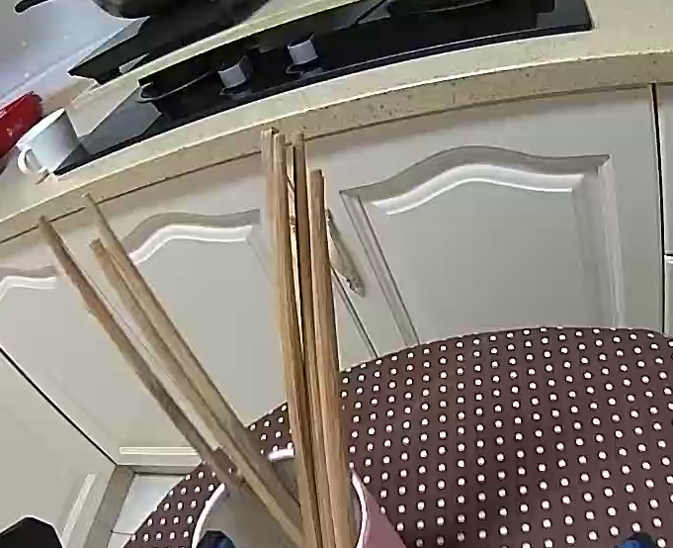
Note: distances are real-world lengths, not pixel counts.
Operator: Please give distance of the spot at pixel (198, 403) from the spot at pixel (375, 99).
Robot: 40.7 centimetres
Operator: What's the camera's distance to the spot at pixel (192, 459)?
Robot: 121.9 centimetres
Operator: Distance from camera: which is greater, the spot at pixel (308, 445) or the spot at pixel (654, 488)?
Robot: The spot at pixel (654, 488)
